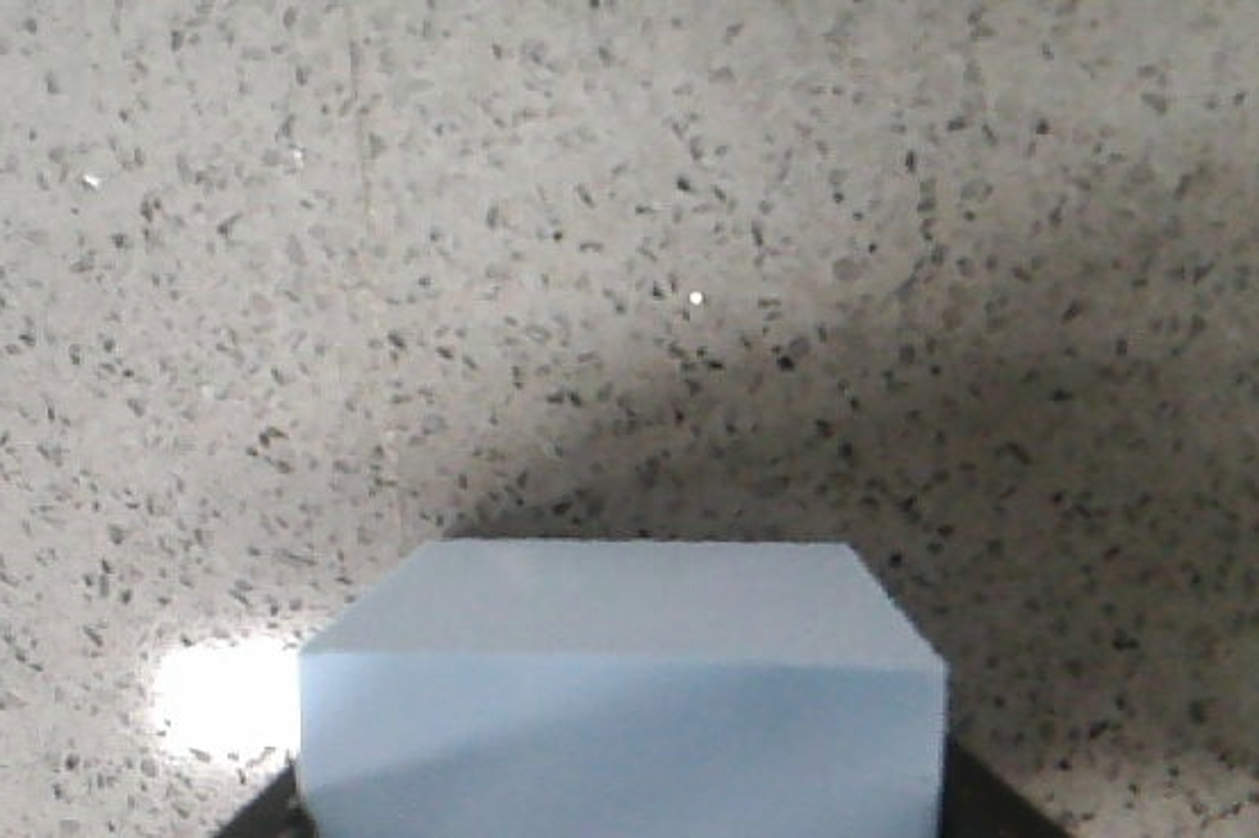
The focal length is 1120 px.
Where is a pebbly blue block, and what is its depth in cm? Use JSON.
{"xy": [620, 784], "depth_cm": 10.0}
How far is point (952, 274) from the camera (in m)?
0.152
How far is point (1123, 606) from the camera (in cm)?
15.6
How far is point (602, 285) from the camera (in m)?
0.156
